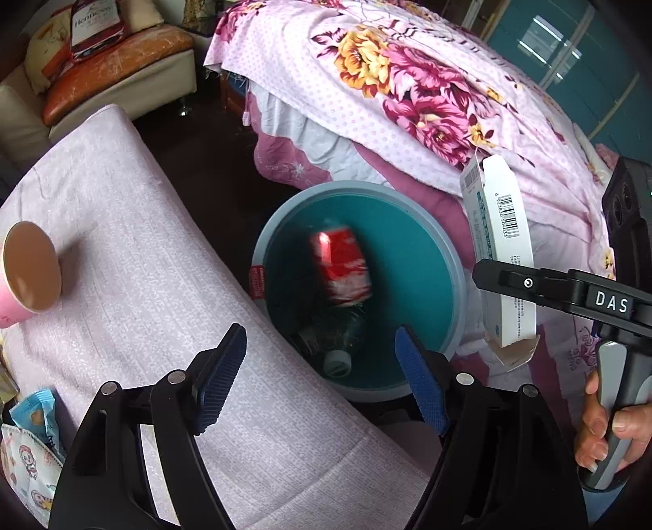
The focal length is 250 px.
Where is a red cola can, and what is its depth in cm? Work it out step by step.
Location: (340, 268)
Edge pixels: (330, 229), (355, 303)
Apparent size = √((355 - 330)² + (303 - 229)²) = 78 px
Real size ≈ 9.9 cm
Distance from the camera = focal length × real size / apparent size = 250 × 9.9 / 78 = 31.7 cm
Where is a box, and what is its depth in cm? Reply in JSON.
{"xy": [498, 244], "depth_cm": 12.3}
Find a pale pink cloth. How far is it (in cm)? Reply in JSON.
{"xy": [143, 265], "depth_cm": 14.9}
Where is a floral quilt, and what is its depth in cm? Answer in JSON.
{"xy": [407, 89], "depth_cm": 24.0}
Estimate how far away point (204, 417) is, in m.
0.063
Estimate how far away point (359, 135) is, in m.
0.316
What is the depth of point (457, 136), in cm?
22.1
